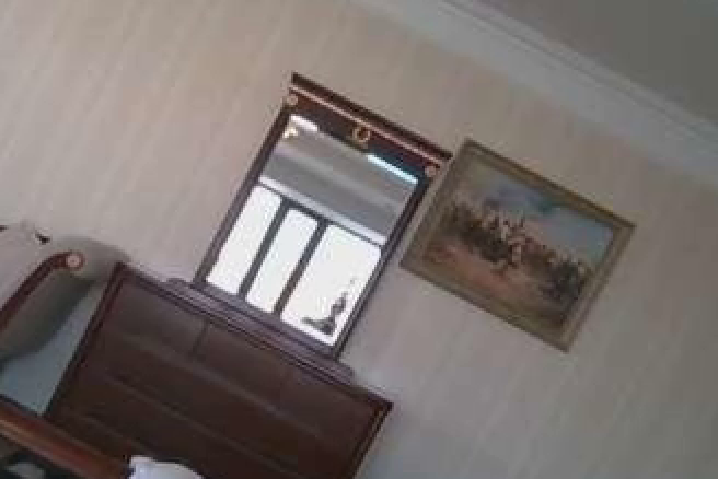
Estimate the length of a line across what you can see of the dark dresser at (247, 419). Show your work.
Real size ≈ 112.6 cm
Opposite edges: (84, 338), (352, 472)
Size in pixels = √((352 − 84)² + (472 − 338)²) = 300 px
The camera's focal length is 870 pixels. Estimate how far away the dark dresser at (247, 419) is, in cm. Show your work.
Distance from the camera = focal length × real size / size in pixels = 870 × 112.6 / 300 = 326.5 cm
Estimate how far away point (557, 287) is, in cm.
365.9
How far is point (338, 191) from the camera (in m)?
3.632
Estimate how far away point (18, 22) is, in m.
3.658
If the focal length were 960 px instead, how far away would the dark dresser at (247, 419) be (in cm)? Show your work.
Distance from the camera = focal length × real size / size in pixels = 960 × 112.6 / 300 = 360.3 cm
